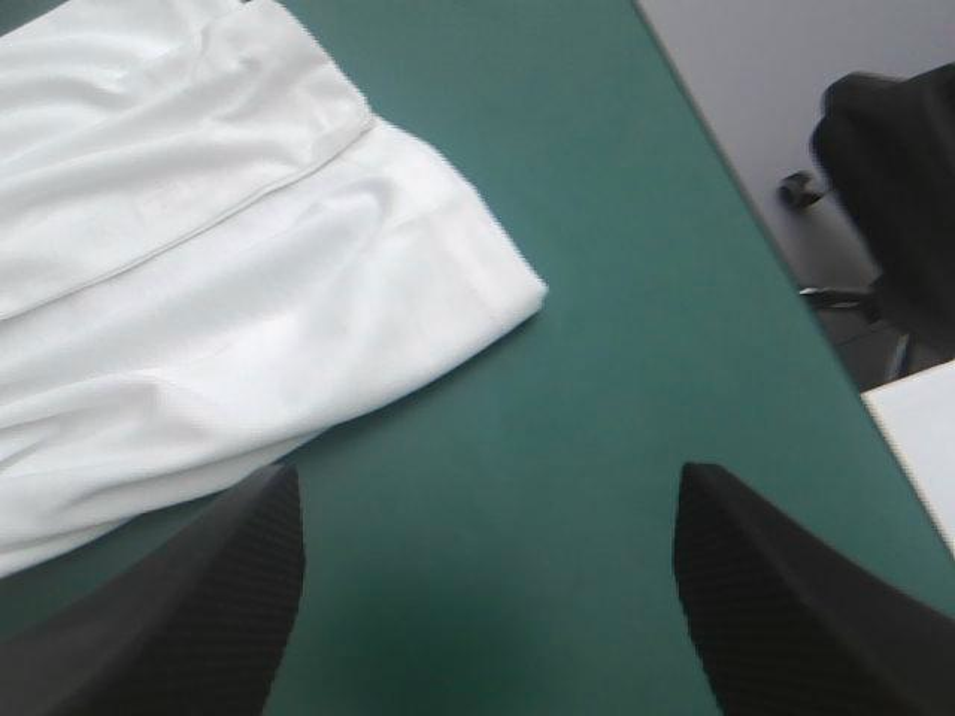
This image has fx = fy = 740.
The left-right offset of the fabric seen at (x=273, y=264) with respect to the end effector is 7.8 centimetres left.
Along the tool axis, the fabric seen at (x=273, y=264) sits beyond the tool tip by 16.5 centimetres.
